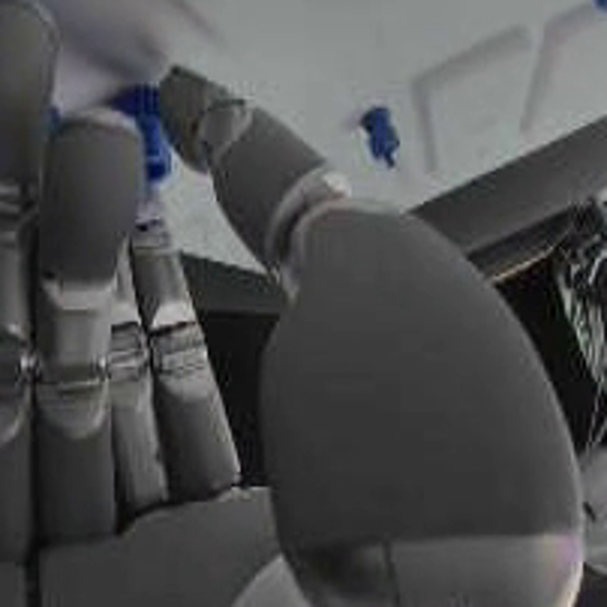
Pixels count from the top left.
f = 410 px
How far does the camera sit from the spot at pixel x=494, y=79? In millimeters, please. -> It's roughly 159 mm from the lens.
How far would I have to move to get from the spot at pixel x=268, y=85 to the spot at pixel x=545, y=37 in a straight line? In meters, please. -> About 0.123 m.
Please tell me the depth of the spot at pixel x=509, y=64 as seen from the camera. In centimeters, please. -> Depth: 15.1 cm.
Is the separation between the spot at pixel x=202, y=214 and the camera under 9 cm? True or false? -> false
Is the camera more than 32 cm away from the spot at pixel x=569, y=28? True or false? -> false
